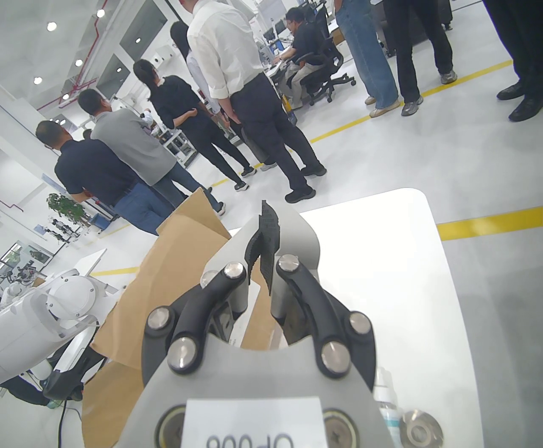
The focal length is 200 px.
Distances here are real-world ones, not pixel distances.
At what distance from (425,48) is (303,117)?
1820 millimetres

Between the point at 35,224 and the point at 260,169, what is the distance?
620.7cm

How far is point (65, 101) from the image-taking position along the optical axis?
536.8 cm

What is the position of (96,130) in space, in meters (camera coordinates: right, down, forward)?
(-1.380, -0.721, 1.654)

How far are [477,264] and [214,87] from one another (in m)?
1.704

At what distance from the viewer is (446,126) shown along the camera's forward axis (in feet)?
4.683

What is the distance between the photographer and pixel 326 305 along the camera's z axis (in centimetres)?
7.1

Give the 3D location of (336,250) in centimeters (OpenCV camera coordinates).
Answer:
(18.8, 8.5, 51.0)

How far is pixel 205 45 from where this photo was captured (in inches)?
44.01

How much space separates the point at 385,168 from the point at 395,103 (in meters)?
0.852

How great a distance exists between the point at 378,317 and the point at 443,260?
0.528ft

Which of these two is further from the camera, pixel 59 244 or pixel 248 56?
pixel 59 244

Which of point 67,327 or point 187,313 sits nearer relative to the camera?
point 187,313

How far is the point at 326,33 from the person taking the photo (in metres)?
2.466

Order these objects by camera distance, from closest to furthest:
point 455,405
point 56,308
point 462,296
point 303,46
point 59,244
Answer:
point 455,405 → point 56,308 → point 462,296 → point 303,46 → point 59,244

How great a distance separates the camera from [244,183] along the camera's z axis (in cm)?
267.9

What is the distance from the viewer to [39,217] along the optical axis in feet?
16.242

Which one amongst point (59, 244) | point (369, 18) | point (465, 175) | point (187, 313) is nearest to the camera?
point (187, 313)

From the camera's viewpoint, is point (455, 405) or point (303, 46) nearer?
point (455, 405)

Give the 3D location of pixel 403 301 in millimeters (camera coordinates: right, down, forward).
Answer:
(259, 154, 353)

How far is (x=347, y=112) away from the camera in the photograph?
95.33 inches

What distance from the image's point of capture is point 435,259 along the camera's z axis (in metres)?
0.362

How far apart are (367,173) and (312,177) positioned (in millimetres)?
546
